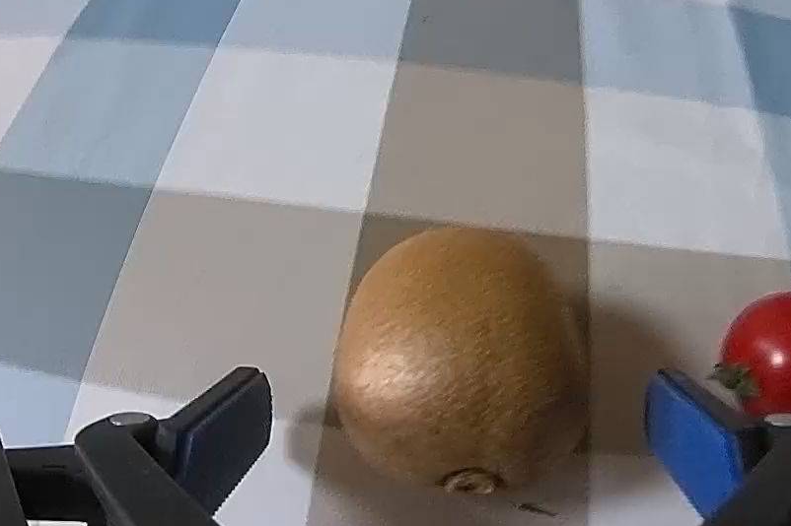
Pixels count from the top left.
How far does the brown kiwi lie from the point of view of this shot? The camera is 13.1 centimeters from the brown kiwi.
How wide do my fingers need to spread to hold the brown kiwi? Close to 4.9 centimeters.
